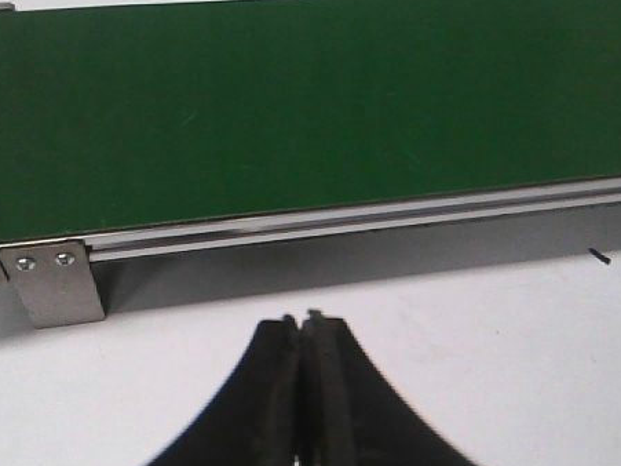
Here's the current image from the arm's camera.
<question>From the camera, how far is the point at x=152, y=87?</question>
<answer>33.8 centimetres</answer>
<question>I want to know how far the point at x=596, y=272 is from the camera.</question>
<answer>38.4 centimetres</answer>
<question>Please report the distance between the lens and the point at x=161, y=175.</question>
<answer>30.7 centimetres</answer>
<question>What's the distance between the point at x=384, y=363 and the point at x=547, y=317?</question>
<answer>9.4 centimetres</answer>
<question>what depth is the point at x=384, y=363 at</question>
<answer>34.1 centimetres</answer>
